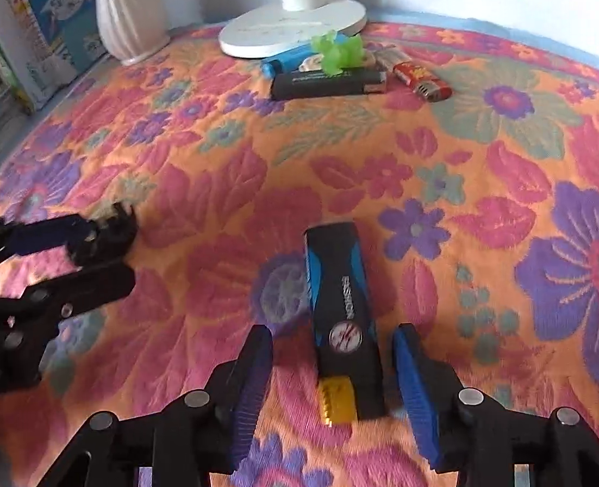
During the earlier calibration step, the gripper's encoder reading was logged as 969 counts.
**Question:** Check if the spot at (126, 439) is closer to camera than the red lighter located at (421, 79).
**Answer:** Yes.

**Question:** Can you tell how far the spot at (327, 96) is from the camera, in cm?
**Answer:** The camera is 21.4cm from the spot at (327, 96).

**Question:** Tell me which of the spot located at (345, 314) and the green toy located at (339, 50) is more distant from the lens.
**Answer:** The more distant is the green toy.

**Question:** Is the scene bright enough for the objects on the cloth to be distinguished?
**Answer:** Yes, the scene is lit well enough for the objects to be distinguished.

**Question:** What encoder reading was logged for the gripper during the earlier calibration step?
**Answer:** 969 counts

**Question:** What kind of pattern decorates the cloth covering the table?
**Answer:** A floral and leaf pattern

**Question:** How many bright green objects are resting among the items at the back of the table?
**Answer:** There is one bright green object.

